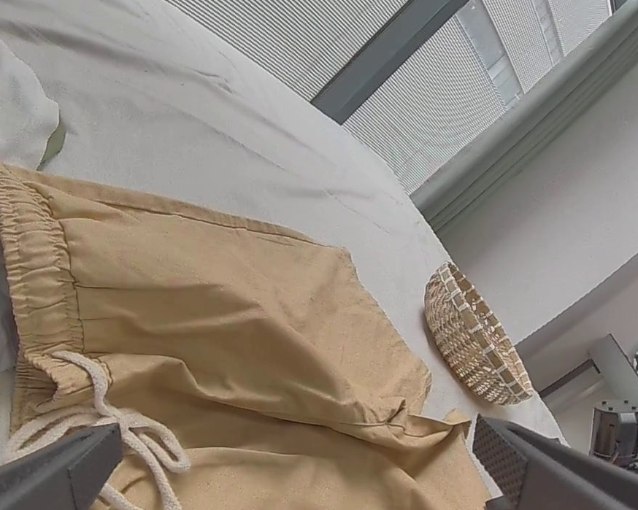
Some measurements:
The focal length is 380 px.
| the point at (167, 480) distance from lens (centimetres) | 15.5 |
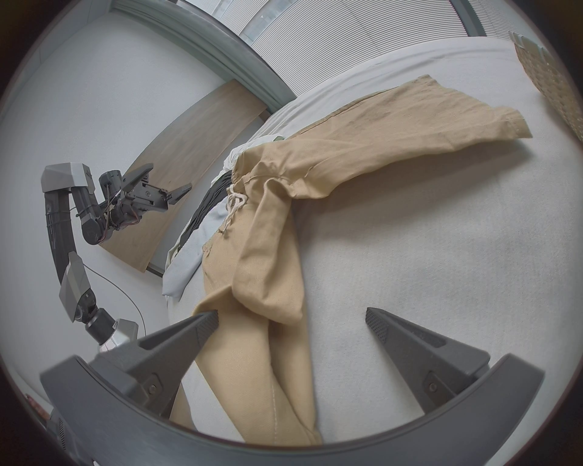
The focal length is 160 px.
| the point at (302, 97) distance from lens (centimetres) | 75.4 |
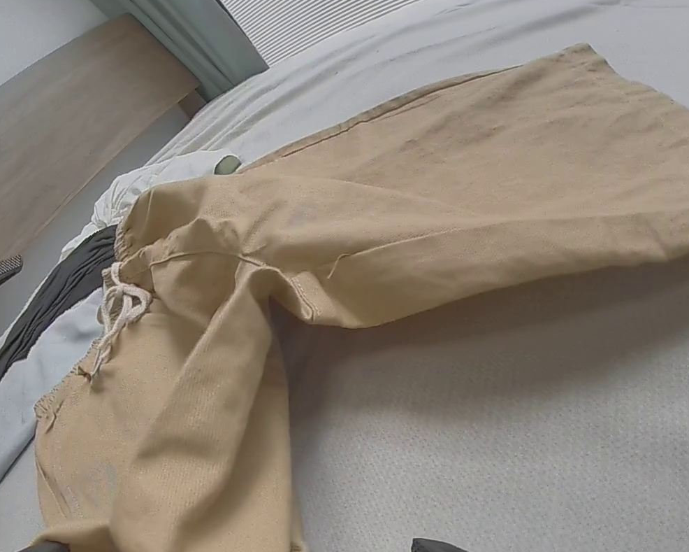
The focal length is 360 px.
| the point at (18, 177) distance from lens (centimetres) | 70.0 |
